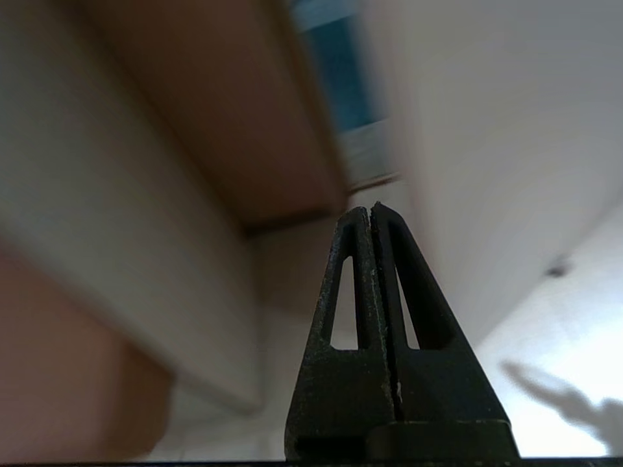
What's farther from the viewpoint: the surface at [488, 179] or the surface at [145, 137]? The surface at [145, 137].
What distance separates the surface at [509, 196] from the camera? 54.5 cm.
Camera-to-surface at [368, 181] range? 123.6 cm.
